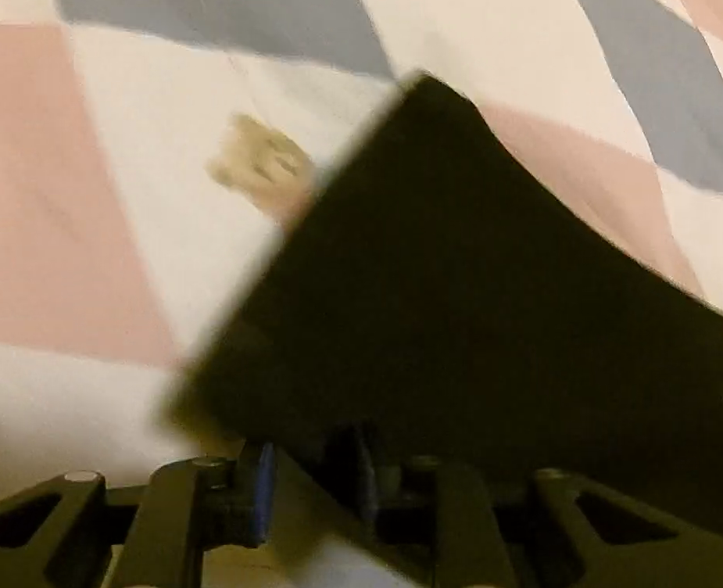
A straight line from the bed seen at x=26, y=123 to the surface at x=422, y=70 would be 14.3 cm long.
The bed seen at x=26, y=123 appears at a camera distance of 16.4 cm.
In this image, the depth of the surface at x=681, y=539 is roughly 6.9 cm.
